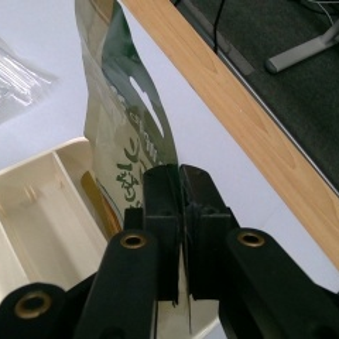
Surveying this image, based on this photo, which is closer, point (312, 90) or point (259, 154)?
point (259, 154)

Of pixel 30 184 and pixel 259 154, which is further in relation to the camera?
pixel 259 154

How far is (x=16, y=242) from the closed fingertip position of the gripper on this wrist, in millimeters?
165

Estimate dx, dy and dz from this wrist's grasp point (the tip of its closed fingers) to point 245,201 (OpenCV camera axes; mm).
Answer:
(71, 24, 188)

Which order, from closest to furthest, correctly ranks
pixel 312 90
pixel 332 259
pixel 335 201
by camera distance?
1. pixel 332 259
2. pixel 335 201
3. pixel 312 90

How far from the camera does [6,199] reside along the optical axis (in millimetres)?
215

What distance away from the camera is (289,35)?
59.30 inches

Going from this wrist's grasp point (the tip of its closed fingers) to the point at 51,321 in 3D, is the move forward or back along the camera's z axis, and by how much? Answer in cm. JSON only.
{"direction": "back", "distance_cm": 6.3}

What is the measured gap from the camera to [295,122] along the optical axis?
1.319m

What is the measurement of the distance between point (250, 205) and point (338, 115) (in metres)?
1.317

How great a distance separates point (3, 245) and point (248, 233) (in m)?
0.207

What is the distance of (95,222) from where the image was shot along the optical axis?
240 mm

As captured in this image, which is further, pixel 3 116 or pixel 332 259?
pixel 332 259

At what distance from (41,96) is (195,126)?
0.151 meters

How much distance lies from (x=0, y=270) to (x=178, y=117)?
8.13 inches

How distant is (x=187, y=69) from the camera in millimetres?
355

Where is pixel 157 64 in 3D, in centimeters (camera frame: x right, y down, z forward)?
(-1.4, -11.3, 32.8)

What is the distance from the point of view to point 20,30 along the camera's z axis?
0.970 ft

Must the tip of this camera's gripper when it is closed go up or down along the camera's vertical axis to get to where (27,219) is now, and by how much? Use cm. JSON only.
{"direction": "down", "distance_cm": 3.2}

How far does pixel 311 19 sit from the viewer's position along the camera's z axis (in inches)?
63.18

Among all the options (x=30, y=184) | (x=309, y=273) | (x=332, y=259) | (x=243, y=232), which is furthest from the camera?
(x=332, y=259)

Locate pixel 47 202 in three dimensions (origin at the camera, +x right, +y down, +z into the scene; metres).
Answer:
(-0.097, 0.026, 0.236)

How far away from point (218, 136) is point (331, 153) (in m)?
1.169

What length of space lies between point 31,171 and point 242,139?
22.3 cm

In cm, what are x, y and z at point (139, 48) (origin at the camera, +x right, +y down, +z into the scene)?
(-3.3, -13.0, 33.0)

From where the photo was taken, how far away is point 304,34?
5.058 ft

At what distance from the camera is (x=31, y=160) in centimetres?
19.9
